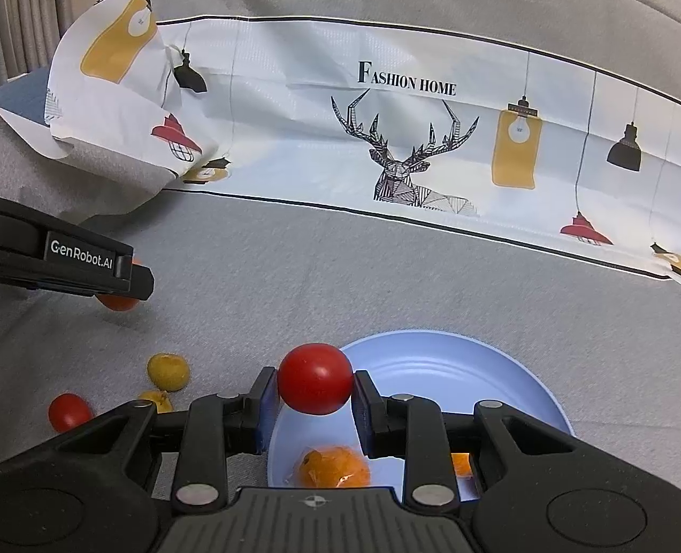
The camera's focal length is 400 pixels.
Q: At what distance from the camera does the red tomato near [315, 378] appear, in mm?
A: 126
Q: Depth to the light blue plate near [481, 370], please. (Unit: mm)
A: 270
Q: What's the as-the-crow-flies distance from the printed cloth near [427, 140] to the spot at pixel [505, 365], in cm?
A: 32.8
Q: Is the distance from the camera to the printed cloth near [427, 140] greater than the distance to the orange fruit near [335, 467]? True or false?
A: True
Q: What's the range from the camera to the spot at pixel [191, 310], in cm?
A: 30.3
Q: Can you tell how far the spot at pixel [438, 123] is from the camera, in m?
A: 0.479
